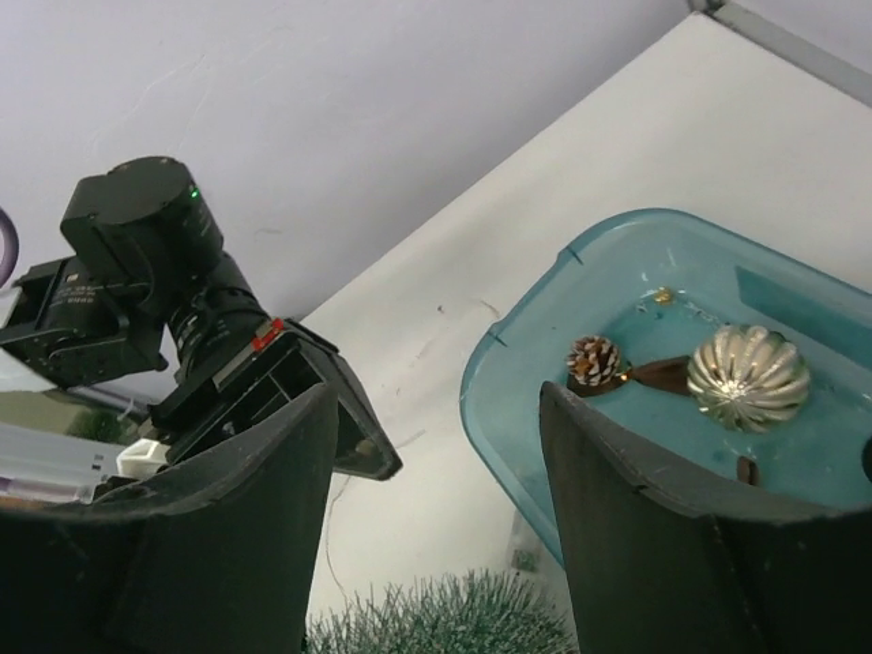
Operator: Depth reading at the small pine cone? Use inches.
Robot: 17.7
Operator: Does the width of the small pine cone exceed 1in? Answer yes or no.
Robot: yes
